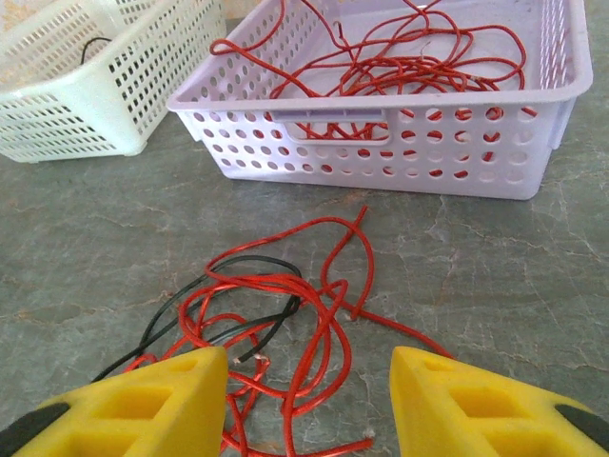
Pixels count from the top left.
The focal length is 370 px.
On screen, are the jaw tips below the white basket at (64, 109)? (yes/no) yes
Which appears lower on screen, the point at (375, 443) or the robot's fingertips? the point at (375, 443)
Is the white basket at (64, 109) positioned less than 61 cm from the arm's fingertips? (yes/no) yes
